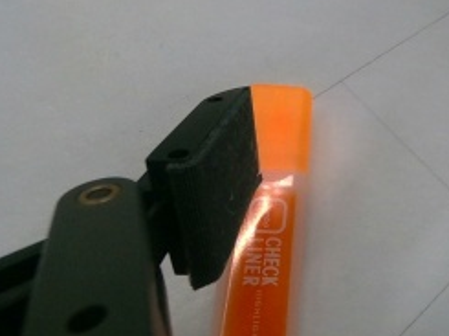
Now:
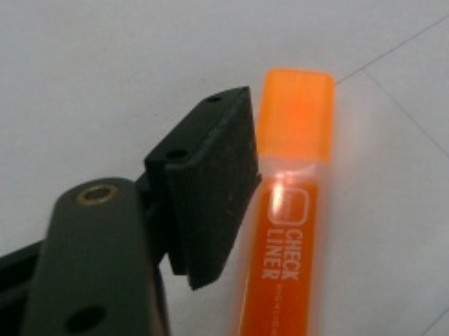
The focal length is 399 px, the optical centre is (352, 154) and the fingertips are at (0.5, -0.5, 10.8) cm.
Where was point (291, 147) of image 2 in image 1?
[271, 159]
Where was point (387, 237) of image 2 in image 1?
[365, 243]
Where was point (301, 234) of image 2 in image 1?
[280, 241]
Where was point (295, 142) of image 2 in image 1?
[275, 154]
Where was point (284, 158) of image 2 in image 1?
[265, 170]
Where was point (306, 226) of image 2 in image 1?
[285, 234]
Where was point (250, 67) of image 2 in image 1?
[232, 82]
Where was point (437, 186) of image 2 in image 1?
[413, 193]
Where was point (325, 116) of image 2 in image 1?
[303, 129]
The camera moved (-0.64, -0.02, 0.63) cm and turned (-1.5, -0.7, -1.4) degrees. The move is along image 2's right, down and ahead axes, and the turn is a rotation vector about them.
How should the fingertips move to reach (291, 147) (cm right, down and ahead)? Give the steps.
In image 1: (271, 159)
Lens distortion: small
Corrected for the turn = (271, 159) rotated by (1.5, 0.7, 1.4) degrees = (276, 147)
Disparity in x = 276 - 291 = -15 px
Pixels from centre = 276 - 352 = -76 px
Depth = (focal length * move right - pixels from centre * move ahead) / disparity = (399 * (-0.64) - (-76) * 0.63) / (-15) = (-255.36 - (-47.88)) / (-15) = -207.48 / (-15) = 13.8 cm
Right of the camera = (x - centre x) * depth / focal length = (291 - 352) * 13.8 / 399 = -2.1 cm
Down from the camera = (y - centre y) * depth / focal length = (147 - 154) * 13.8 / 399 = -0.2 cm
From the fingertips = (right, down, depth) - fingertips = (-2.1, -0.2, 13.8) - (0.5, -0.5, 10.8) = (-2.6, 0.3, 3.0) cm
Between the fingers? no
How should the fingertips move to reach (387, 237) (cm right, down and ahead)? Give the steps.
In image 1: (365, 243)
Lens distortion: small
Corrected for the turn = (365, 243) rotated by (1.5, 0.7, 1.4) degrees = (368, 232)
Disparity in x = 368 - 387 = -19 px
Pixels from centre = 368 - 352 = 16 px
Depth = (focal length * move right - pixels from centre * move ahead) / disparity = (399 * (-0.64) - 16 * 0.63) / (-19) = (-255.36 - 10.08) / (-19) = -265.44 / (-19) = 14.0 cm
Right of the camera = (x - centre x) * depth / focal length = (387 - 352) * 14.0 / 399 = 1.2 cm
Down from the camera = (y - centre y) * depth / focal length = (237 - 154) * 14.0 / 399 = 2.9 cm
From the fingertips = (right, down, depth) - fingertips = (1.2, 2.9, 14.0) - (0.5, -0.5, 10.8) = (0.7, 3.4, 3.2) cm
Between the fingers? no
